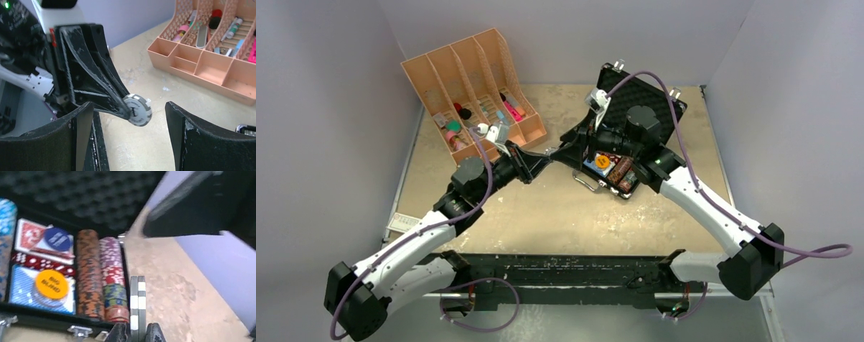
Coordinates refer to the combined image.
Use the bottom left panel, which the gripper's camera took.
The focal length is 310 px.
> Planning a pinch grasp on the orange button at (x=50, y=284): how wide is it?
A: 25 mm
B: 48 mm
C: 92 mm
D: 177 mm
B: 48 mm
